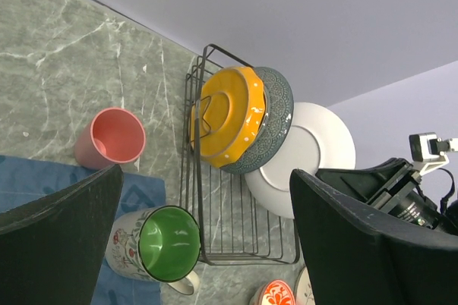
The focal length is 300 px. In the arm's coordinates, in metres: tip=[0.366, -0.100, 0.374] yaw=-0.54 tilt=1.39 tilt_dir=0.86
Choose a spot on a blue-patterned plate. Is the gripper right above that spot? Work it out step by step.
Blue-patterned plate: pixel (269, 139)
Going straight down, the gripper lands at: (27, 234)
Gap right in the picture: about 0.279 m
Gap up in the picture: about 0.164 m
Picture right, in the arm's axes = (cos(yaw), sin(yaw)) = (cos(-0.54), sin(-0.54)) = (0.858, -0.514)
Picture up, in the arm's axes = (-sin(yaw), cos(yaw)) = (0.514, 0.858)
Move = gap right * picture right + gap up * picture up = 0.279 * (0.858, -0.514) + 0.164 * (0.514, 0.858) = (0.324, -0.003) m
New position = tip + move = (0.366, -0.100) + (0.324, -0.003) = (0.690, -0.103) m
Distance to move = sqrt(0.324^2 + (-0.003)^2) = 0.324 m
Lined up (within 0.02 m)? 0.324 >= 0.02, so no
